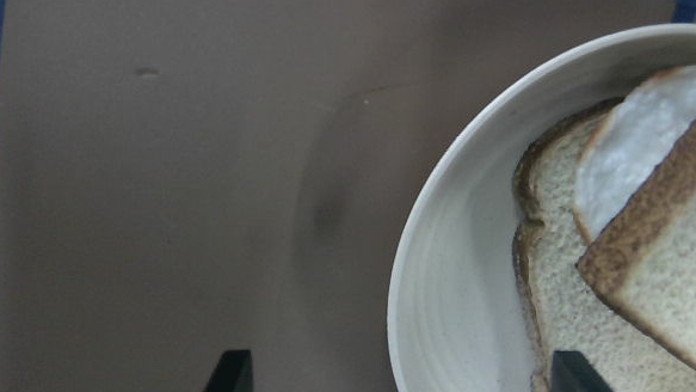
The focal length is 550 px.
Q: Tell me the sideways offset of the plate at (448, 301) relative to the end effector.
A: For the plate at (448, 301): 24mm to the right.
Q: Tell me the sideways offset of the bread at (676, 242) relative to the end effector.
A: For the bread at (676, 242): 88mm to the right.
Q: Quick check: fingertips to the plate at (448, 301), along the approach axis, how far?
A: Approx. 56mm.
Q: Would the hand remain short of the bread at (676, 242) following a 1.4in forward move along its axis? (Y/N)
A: N
